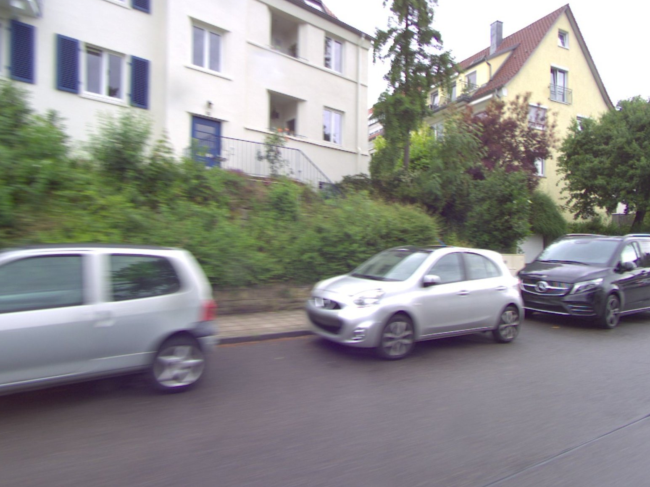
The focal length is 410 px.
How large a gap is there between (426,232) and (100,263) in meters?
9.00

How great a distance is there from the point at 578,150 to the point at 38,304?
2454 cm

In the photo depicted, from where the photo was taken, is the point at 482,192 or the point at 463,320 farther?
the point at 482,192

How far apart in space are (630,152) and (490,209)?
34.3ft

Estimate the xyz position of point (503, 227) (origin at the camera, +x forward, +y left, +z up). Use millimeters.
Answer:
(13758, -5727, 484)

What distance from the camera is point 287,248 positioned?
8.90 metres

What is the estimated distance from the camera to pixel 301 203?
11.6 metres

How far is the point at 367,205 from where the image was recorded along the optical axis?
1073 cm

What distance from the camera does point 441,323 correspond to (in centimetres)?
625

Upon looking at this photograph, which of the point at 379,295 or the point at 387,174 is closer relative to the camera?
the point at 379,295

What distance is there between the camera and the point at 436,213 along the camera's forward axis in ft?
50.5

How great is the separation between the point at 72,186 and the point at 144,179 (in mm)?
1522

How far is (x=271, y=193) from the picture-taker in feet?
32.2

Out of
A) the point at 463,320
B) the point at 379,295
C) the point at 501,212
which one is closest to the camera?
the point at 379,295

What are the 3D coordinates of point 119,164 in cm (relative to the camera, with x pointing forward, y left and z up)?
(868, 443, 164)

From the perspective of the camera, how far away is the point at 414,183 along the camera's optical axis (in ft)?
48.0

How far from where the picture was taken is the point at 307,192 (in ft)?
38.2

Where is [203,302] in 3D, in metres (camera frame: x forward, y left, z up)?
(4.28, 1.28, -0.60)

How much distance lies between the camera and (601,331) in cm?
763

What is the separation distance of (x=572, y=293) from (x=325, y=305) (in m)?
5.67

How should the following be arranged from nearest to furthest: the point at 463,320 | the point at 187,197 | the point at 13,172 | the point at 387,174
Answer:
the point at 463,320 < the point at 13,172 < the point at 187,197 < the point at 387,174

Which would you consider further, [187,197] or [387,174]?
[387,174]

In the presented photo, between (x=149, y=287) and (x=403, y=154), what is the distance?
42.9 ft
